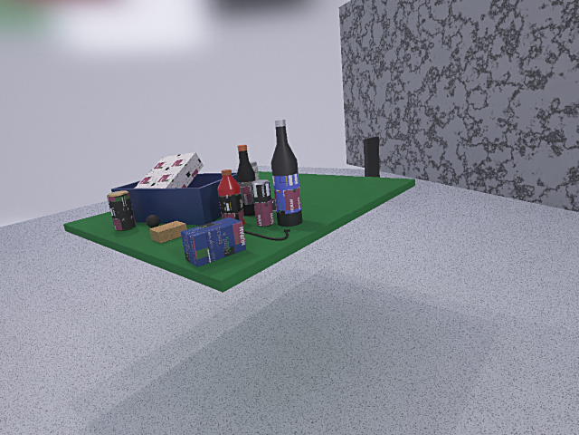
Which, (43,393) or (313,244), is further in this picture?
(313,244)

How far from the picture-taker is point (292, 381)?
1442mm

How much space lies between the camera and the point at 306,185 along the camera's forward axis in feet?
5.191

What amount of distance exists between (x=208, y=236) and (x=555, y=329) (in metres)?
1.623

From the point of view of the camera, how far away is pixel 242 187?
117.1 cm

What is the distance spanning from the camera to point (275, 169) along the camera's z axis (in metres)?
1.011

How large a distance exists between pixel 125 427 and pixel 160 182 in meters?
0.896

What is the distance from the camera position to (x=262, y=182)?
40.60 inches

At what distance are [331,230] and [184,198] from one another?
479 millimetres

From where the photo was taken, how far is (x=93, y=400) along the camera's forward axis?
1.447 meters

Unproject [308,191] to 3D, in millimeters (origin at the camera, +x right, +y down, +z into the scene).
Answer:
(79, -105, 1459)

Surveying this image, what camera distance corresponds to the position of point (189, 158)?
128.4 centimetres

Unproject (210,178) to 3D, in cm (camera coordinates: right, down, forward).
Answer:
(-30.6, -14.9, 138.8)

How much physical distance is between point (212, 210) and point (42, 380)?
1.203m

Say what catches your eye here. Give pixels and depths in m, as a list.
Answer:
- bottle (286, 180): 1.010 m
- box (167, 231): 1.025 m

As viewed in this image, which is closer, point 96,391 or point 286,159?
point 286,159

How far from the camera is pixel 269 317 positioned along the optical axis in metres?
1.900

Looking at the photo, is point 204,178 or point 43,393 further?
point 43,393
